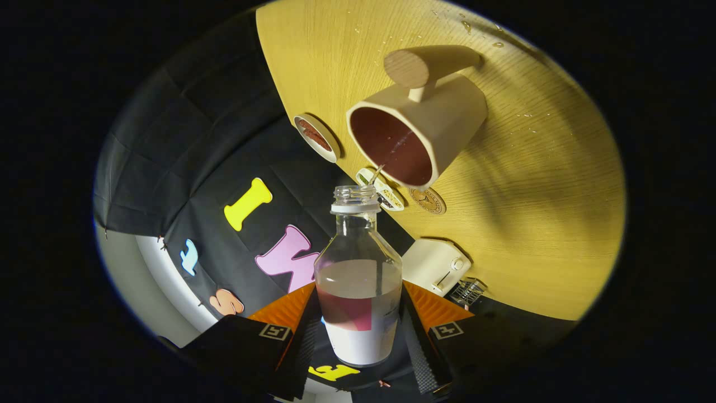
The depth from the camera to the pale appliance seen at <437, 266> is 37.9 centimetres.
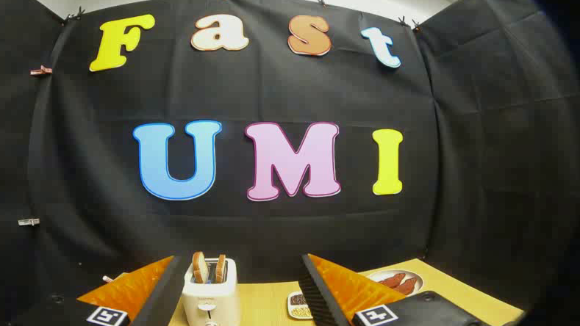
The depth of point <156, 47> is 72.3 centimetres.
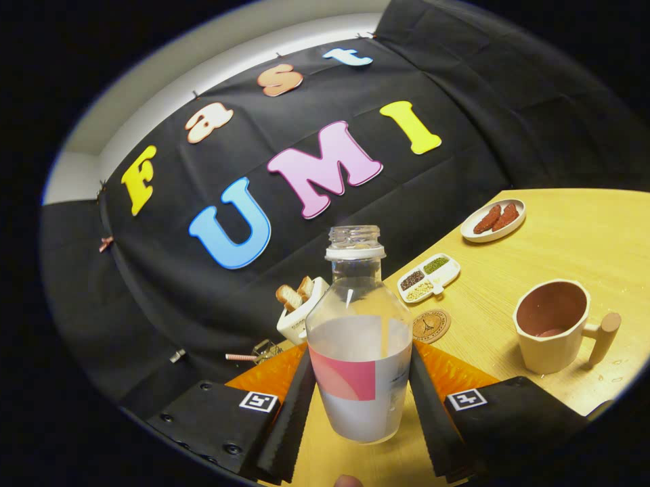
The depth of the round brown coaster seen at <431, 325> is 33.4 centimetres.
